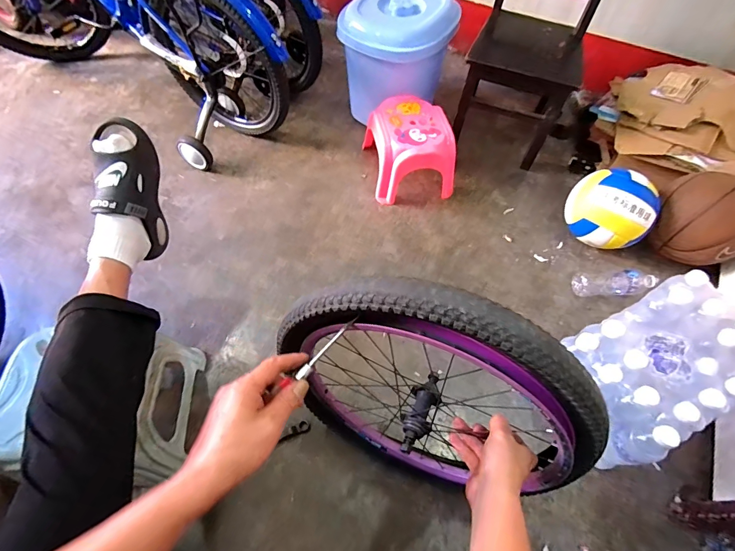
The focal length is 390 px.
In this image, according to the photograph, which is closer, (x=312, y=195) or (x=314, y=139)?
(x=312, y=195)

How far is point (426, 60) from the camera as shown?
1108mm

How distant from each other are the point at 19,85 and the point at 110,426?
152.3 centimetres

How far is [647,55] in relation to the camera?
50.23 inches

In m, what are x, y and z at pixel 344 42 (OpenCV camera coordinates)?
(-0.065, -0.672, 1.113)

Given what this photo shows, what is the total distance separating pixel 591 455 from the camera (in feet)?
1.67

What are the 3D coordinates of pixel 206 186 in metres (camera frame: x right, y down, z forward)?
(-0.490, -0.272, 1.176)

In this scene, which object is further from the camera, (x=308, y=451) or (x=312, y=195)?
(x=312, y=195)

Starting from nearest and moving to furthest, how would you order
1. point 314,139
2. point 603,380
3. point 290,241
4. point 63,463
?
1. point 63,463
2. point 603,380
3. point 290,241
4. point 314,139

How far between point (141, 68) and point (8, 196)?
69.9cm

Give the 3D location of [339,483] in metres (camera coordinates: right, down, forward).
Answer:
(-0.055, 0.411, 0.763)

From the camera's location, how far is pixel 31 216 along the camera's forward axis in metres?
1.08

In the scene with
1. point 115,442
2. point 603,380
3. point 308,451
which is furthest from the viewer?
point 308,451

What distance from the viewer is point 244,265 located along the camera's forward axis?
1008 millimetres

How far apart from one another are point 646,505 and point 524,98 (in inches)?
48.45

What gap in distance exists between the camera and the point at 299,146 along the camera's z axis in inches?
49.83

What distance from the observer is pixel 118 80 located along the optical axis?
142.6 centimetres

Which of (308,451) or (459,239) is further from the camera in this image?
(459,239)

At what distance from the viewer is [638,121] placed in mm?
1105

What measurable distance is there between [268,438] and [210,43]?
3.711 feet

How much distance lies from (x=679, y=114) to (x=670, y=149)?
0.310 ft

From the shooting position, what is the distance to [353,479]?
0.77m

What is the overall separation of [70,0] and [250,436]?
181.8 centimetres
